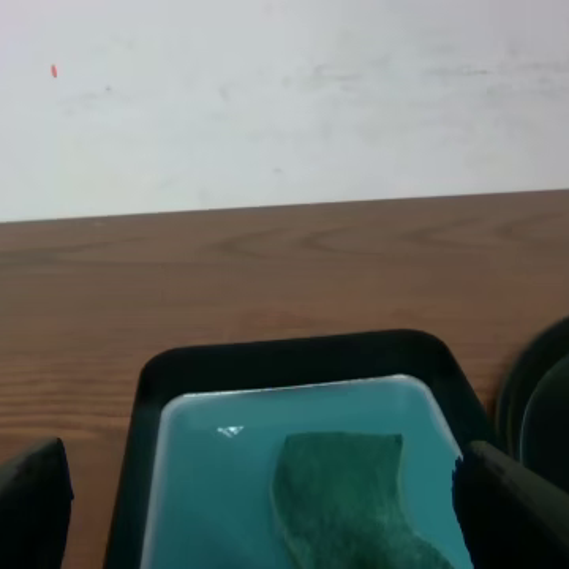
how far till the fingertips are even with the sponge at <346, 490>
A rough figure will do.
approx. 10 centimetres
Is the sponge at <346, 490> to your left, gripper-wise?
nope
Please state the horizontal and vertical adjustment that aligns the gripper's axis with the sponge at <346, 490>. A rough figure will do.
right: 4 centimetres / down: 12 centimetres
